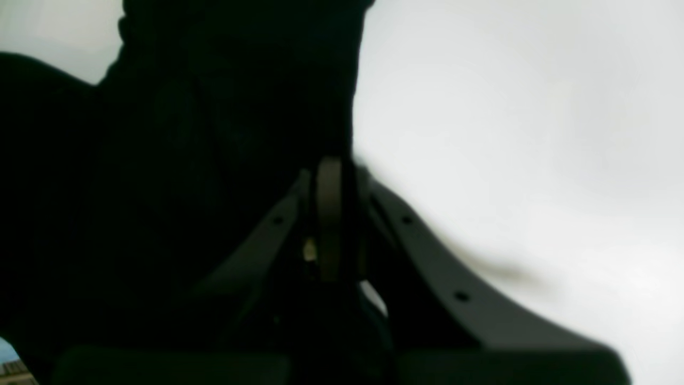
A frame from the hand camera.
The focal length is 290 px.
[request] What's the range from the camera to the spot at [329, 238] in m? Answer in JSON.
[reply] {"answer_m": 0.102}
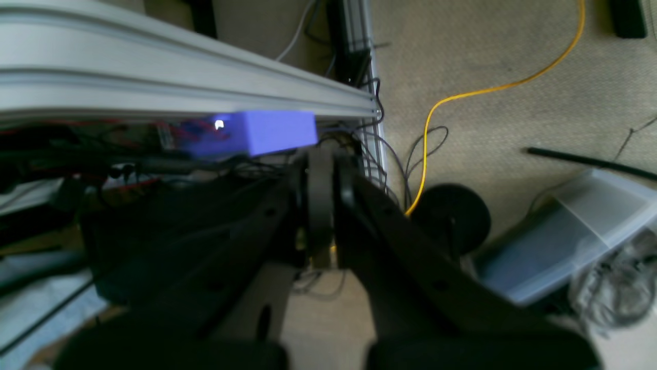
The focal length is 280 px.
[request] What's the range from the camera to the spot at [377, 15] in m? Answer in JSON.
[reply] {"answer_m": 0.699}
